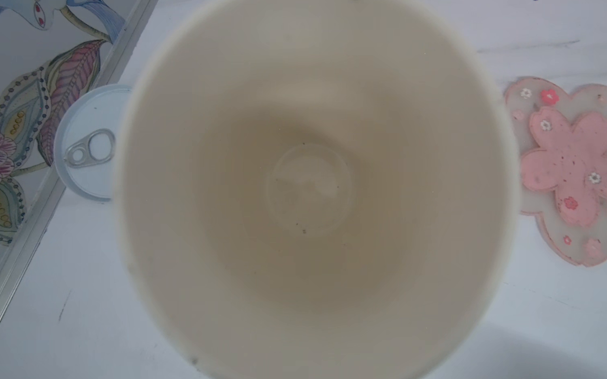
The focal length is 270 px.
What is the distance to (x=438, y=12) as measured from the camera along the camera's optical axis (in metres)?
0.250

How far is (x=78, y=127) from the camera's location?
0.614 feet

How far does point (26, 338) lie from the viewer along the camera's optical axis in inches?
9.16

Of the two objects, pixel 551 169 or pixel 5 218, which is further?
pixel 5 218

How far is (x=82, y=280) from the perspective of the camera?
0.236 m

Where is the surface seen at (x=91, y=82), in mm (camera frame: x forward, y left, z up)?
(311, 234, 112)

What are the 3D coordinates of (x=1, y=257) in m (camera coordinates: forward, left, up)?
(0.289, 0.297, -0.062)

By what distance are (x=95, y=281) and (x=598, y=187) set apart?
0.427 m

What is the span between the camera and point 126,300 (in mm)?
232

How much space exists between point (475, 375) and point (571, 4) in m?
0.332

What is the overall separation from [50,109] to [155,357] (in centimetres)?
24.9

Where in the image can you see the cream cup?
(312, 174)

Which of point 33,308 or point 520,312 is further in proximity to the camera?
point 33,308

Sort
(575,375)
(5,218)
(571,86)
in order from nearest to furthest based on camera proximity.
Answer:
(575,375) < (571,86) < (5,218)

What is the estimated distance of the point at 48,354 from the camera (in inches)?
9.06

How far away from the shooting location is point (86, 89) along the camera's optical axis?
0.309 metres

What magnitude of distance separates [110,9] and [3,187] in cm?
19.7

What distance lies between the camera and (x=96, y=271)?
0.237 m
